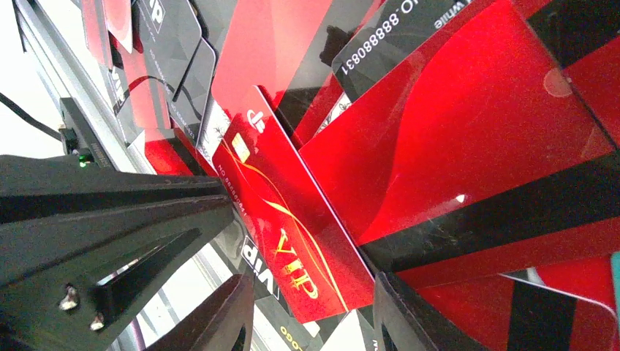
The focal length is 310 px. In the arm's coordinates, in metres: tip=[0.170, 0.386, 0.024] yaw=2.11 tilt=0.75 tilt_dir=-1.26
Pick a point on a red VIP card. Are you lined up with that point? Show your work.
Red VIP card: pixel (322, 274)
Going straight down, the gripper lands at: (347, 269)
Error right in the image ≈ -0.013 m
Error up in the image ≈ -0.008 m
Image right, in the arm's axes = (cos(yaw), sin(yaw)) = (cos(2.11), sin(2.11)) = (-0.513, 0.858)
Image up, in the arm's axes = (-sin(yaw), cos(yaw)) = (-0.858, -0.513)
Move = error right × image right + error up × image up = -0.013 × (-0.513, 0.858) + (-0.008) × (-0.858, -0.513) = (0.014, -0.007) m
New position = tip + move = (0.170, 0.386) + (0.014, -0.007) = (0.184, 0.379) m
Distance to move = √(0.014² + (-0.007)²) = 0.016 m
Lined up (within 0.02 m)? 0.016 < 0.02, so yes
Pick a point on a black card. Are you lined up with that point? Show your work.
Black card: pixel (406, 21)
Going straight down, the gripper lands at: (347, 269)
Error right in the image ≈ 0.017 m
Error up in the image ≈ 0.073 m
Image right, in the arm's axes = (cos(yaw), sin(yaw)) = (cos(2.11), sin(2.11)) = (-0.513, 0.858)
Image up, in the arm's axes = (-sin(yaw), cos(yaw)) = (-0.858, -0.513)
Move = error right × image right + error up × image up = 0.017 × (-0.513, 0.858) + 0.073 × (-0.858, -0.513) = (-0.071, -0.023) m
New position = tip + move = (0.170, 0.386) + (-0.071, -0.023) = (0.099, 0.363) m
Distance to move = √((-0.071)² + (-0.023)²) = 0.075 m
Lined up (within 0.02 m)? 0.075 ≥ 0.02, so no
